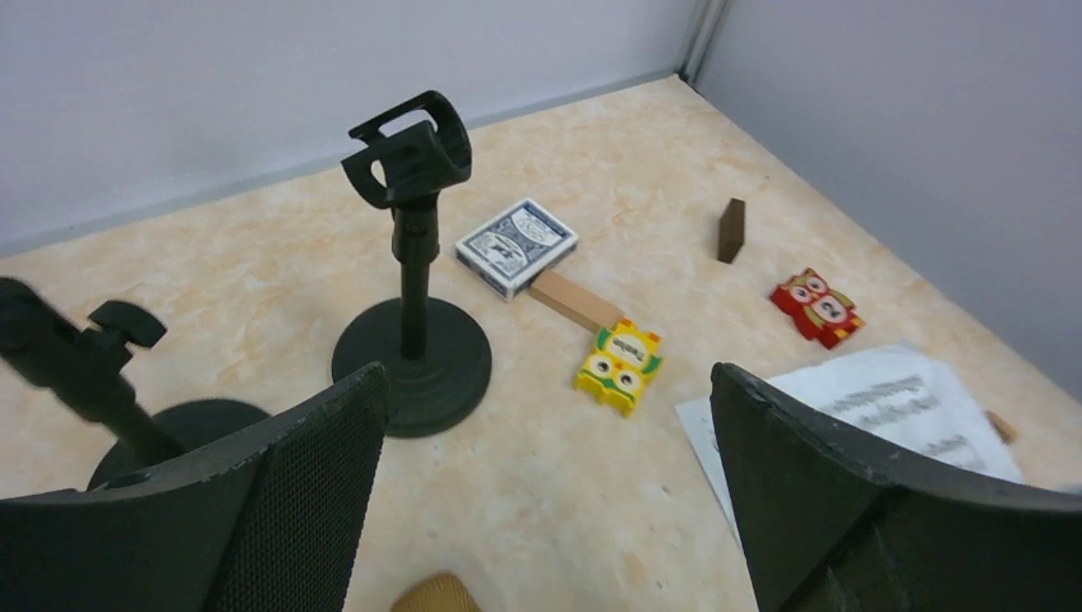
Relative to the camera, the red owl block at column 821, row 309 sits at a depth of 48 centimetres.
The red owl block at column 821, row 309 measures 7 centimetres across.
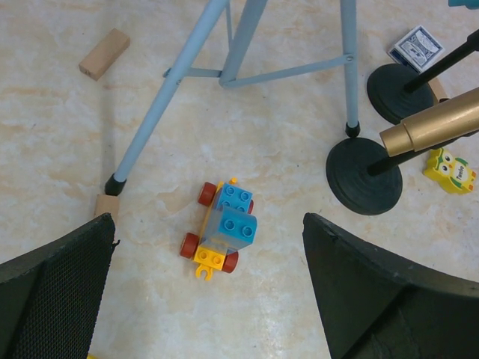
Relative to the camera, the pale-blue tripod music rack at column 180, row 70 sits at a depth of 29 centimetres.
The yellow owl block at column 447, row 170 measures 5 centimetres across.
